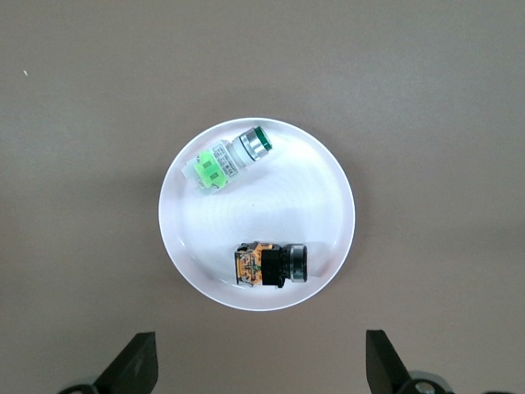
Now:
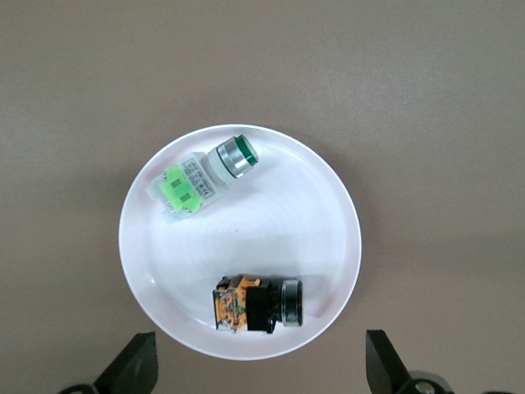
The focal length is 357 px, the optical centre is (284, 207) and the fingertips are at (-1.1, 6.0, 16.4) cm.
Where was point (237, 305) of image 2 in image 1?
[254, 264]
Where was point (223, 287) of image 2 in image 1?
[243, 250]
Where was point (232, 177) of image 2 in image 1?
[251, 160]
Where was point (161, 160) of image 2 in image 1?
[194, 146]
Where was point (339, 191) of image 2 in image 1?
[337, 172]
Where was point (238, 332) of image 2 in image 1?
[254, 286]
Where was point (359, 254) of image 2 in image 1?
[352, 224]
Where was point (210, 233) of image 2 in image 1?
[231, 206]
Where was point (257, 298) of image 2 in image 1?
[271, 258]
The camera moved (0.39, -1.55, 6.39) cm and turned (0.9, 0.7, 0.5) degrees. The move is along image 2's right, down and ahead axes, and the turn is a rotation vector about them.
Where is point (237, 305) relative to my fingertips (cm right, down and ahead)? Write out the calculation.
Match in image 1: (254, 264)
Lens distortion: small
With the camera's turn undone = (254, 264) rotated by (-0.9, -0.7, -0.5) degrees = (250, 270)
Parallax in y = 270 - 305 = -35 px
Pixels from centre = 270 - 207 = 63 px
Depth = (focal length × move down - pixels from centre × move ahead) / parallax = (357 × (-1.55) - 63 × 6.39) / (-35) = (-553.35 - 402.57) / (-35) = -955.92 / (-35) = 27.3 cm
Right of the camera = (x - centre x) × depth / focal length = (237 - 284) × 27.3 / 357 = -3.6 cm
Down from the camera = (y - centre y) × depth / focal length = (305 - 207) × 27.3 / 357 = 7.5 cm
From the fingertips = (right, down, depth) - fingertips = (-3.6, 7.5, 27.3) - (-1.1, 6.0, 16.4) = (-2.5, 1.5, 10.9) cm
If I closed now, would that point be between the fingertips? no
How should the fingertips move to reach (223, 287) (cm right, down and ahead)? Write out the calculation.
Match in image 1: (243, 250)
Lens distortion: small
With the camera's turn undone = (243, 250) rotated by (-0.9, -0.7, -0.5) degrees = (239, 256)
Parallax in y = 256 - 287 = -31 px
Pixels from centre = 256 - 207 = 49 px
Depth = (focal length × move down - pixels from centre × move ahead) / parallax = (357 × (-1.55) - 49 × 6.39) / (-31) = (-553.35 - 313.11) / (-31) = -866.46 / (-31) = 28.0 cm
Right of the camera = (x - centre x) × depth / focal length = (223 - 284) × 28.0 / 357 = -4.8 cm
Down from the camera = (y - centre y) × depth / focal length = (287 - 207) × 28.0 / 357 = 6.3 cm
From the fingertips = (right, down, depth) - fingertips = (-4.8, 6.3, 28.0) - (-1.1, 6.0, 16.4) = (-3.7, 0.3, 11.6) cm
If I closed now, would that point be between the fingertips? no
